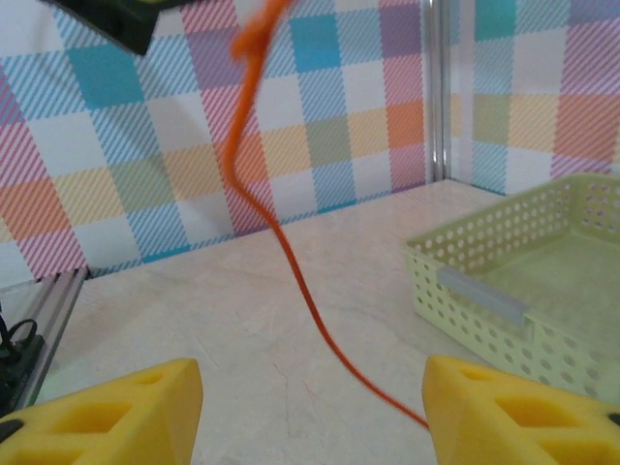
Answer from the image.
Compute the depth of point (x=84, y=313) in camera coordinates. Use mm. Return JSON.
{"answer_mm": 514}
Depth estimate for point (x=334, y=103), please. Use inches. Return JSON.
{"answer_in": 28.3}
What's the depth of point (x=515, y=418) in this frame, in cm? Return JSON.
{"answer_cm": 7.2}
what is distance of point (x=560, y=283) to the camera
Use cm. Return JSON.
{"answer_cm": 40.3}
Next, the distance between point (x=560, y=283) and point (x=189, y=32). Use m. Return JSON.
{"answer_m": 0.620}
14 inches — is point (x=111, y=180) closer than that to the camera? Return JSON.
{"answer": false}
